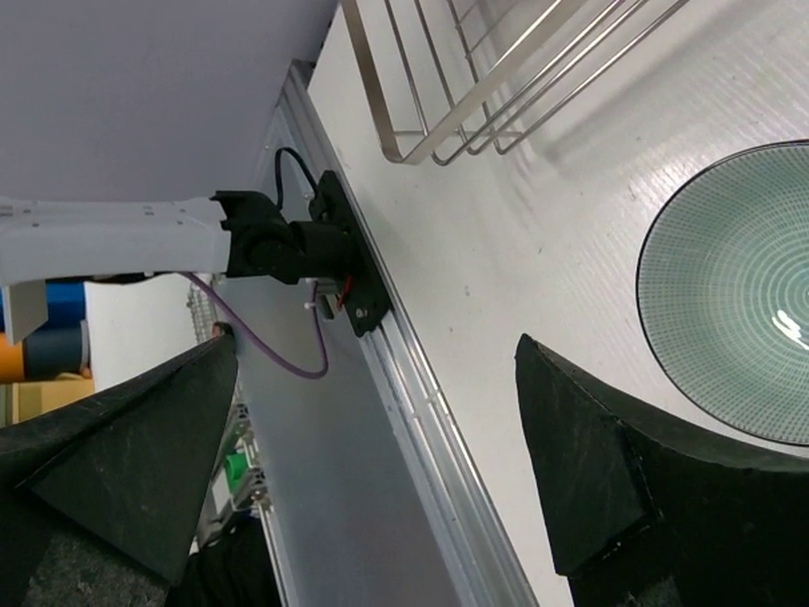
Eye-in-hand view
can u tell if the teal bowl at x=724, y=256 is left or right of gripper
right
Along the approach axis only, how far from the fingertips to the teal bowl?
about 3.0 in
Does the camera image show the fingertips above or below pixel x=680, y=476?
above
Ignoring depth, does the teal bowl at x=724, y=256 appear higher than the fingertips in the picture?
yes
